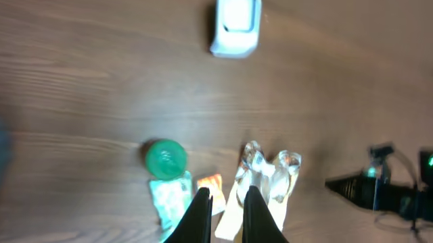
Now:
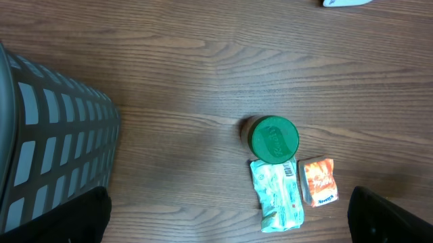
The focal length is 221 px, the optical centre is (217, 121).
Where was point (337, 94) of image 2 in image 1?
[225, 122]
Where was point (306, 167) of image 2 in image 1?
[198, 182]
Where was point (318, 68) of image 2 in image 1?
[209, 100]
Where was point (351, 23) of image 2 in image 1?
[233, 67]
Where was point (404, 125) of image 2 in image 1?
[274, 145]
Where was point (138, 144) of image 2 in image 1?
[31, 169]
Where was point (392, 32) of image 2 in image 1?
[262, 76]
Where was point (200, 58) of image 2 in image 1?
[104, 88]
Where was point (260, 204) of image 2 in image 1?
[159, 219]
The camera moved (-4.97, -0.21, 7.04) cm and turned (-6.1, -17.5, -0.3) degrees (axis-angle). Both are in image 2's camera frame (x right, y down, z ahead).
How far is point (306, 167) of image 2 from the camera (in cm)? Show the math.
In image 1: (198, 182)
Lens distortion: small
Without the rotation = (198, 182) rotated by (6.1, 17.5, 0.3) degrees = (266, 158)
Shift in x = 266 - 306 = -40 px
Pixels from centre = 266 - 217 = 49 px
Depth = (focal length × move right - pixels from centre × move ahead) / shift = (221 × (-4.97) - 49 × 7.04) / (-40) = (-1098.37 - 344.96) / (-40) = -1443.33 / (-40) = 36.1 cm
